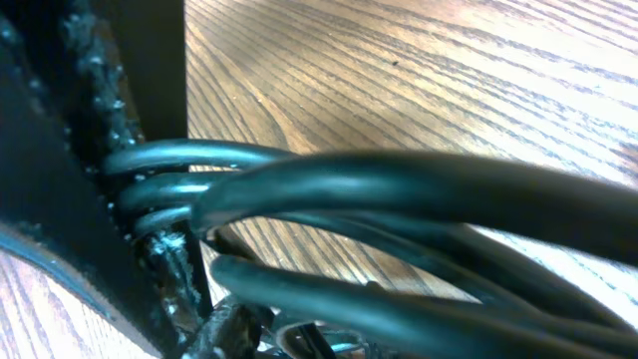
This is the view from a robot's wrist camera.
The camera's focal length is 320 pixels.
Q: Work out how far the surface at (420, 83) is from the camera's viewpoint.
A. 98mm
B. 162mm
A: B.
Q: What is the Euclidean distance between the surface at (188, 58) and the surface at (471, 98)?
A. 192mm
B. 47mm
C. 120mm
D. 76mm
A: A.
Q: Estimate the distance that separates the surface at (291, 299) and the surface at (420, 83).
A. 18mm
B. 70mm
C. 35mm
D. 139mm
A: D.
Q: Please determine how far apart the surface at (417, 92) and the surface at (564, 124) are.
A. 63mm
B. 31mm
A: A.
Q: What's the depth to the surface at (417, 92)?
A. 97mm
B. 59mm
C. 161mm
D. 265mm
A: C.
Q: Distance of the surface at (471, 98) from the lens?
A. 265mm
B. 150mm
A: B.
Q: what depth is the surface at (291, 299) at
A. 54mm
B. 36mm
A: A.
